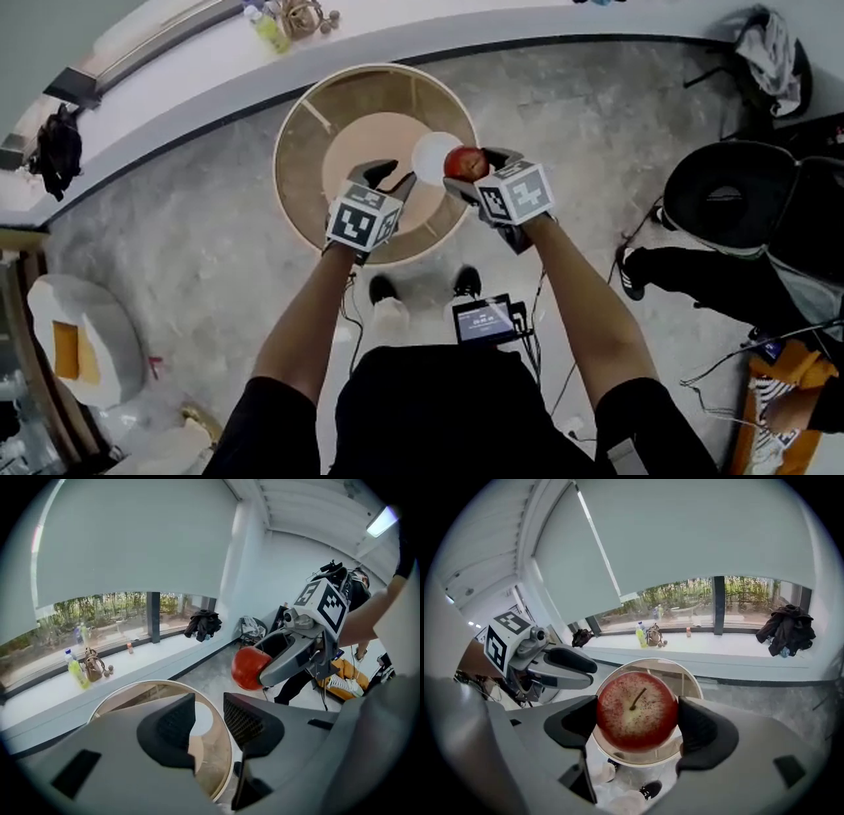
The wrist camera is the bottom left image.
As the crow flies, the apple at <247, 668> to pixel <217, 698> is 105cm.
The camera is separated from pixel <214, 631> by 144cm.
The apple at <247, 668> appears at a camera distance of 14cm.
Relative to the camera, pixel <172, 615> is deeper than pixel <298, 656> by 110cm.
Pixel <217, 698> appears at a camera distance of 104cm.
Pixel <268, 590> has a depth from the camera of 184cm.
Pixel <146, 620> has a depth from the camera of 92cm.
